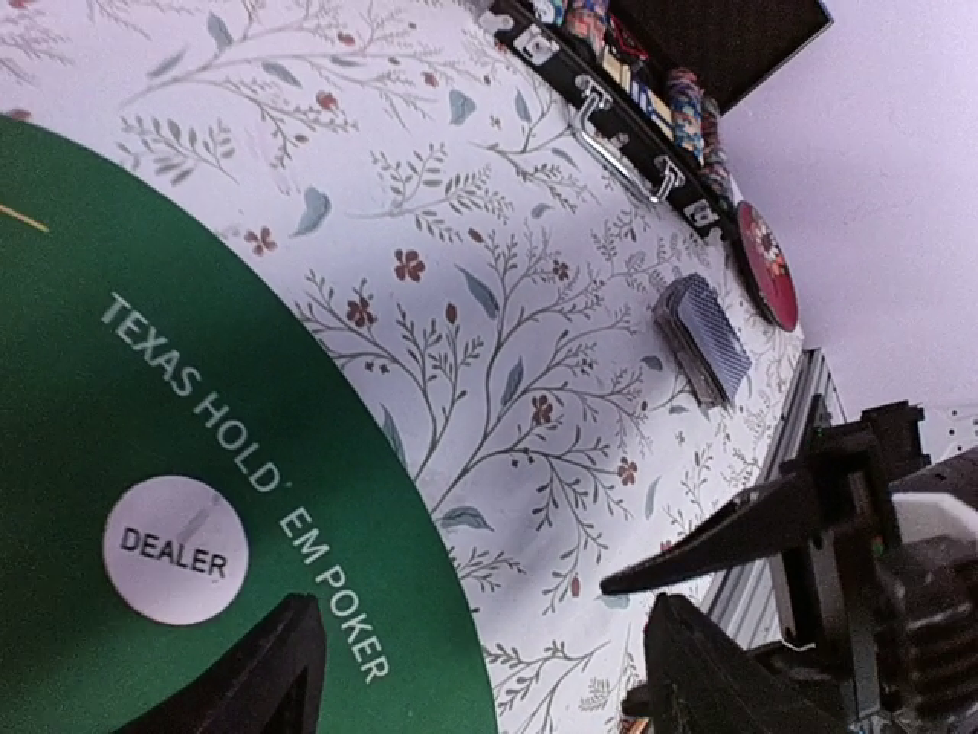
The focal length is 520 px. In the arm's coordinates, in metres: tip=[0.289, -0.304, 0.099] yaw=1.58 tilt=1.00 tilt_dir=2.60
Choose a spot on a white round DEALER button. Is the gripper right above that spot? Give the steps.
White round DEALER button: pixel (174, 543)
Where the gripper would land: (314, 583)
Error right in the image: about -0.049 m
Error up in the image: about 0.010 m
Image right, in the arm's axes = (cos(yaw), sin(yaw)) = (cos(1.58), sin(1.58)) = (-0.009, 1.000)
Image up, in the arm's axes = (-sin(yaw), cos(yaw)) = (-1.000, -0.009)
Move = error right * image right + error up * image up = -0.049 * (-0.009, 1.000) + 0.010 * (-1.000, -0.009) = (-0.010, -0.049) m
Goal = tip + move = (0.289, -0.304) + (-0.010, -0.049) = (0.279, -0.353) m
Length of the move = sqrt((-0.010)^2 + (-0.049)^2) = 0.050 m
Lined up (within 0.02 m)? 0.050 >= 0.02, so no
